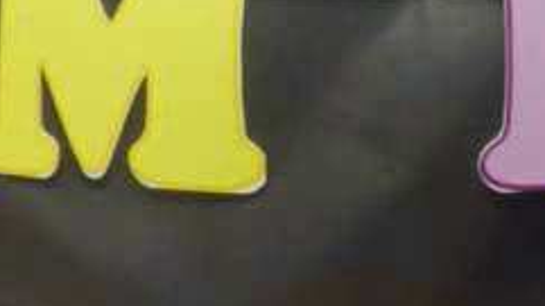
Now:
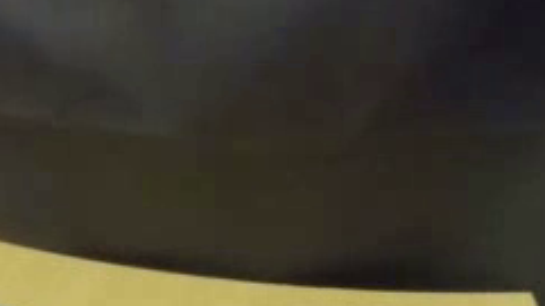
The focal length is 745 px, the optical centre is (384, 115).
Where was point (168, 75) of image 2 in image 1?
[212, 285]
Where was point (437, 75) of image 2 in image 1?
[481, 277]
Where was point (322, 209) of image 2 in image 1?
out of view
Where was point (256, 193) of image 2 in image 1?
out of view
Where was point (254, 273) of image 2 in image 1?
out of view
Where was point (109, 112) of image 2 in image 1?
out of view
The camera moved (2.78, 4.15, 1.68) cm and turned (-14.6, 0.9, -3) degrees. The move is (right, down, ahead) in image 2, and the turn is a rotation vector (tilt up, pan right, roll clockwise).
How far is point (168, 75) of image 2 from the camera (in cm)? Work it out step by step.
Same point in image 1: (212, 285)
Lens distortion: too large to triangulate
Depth by eye ~ 72.9 cm
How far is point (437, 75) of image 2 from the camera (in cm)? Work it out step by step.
Same point in image 1: (481, 277)
Lens distortion: too large to triangulate
Depth by eye ~ 71.9 cm
